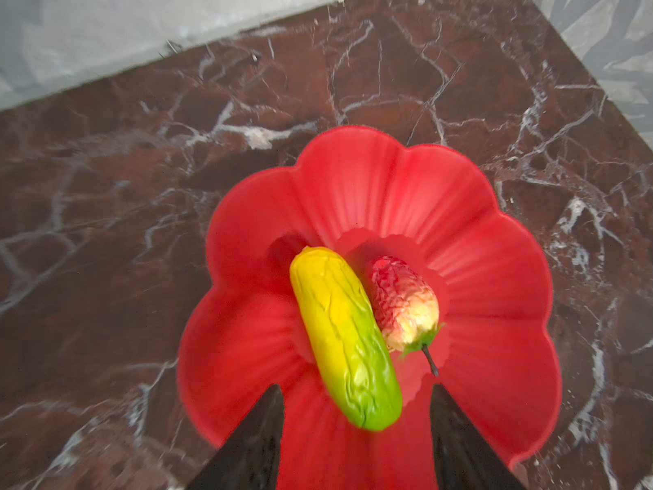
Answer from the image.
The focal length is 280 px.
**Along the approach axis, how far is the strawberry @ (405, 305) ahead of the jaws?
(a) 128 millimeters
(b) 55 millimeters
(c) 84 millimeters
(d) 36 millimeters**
c

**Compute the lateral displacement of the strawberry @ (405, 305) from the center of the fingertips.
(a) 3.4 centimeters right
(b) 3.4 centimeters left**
a

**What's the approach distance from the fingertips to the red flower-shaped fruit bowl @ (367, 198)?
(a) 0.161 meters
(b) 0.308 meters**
a

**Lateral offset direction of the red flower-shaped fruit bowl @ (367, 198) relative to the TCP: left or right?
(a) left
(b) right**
b

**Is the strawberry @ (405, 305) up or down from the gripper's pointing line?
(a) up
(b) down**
b

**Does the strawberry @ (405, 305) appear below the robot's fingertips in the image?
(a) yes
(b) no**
b

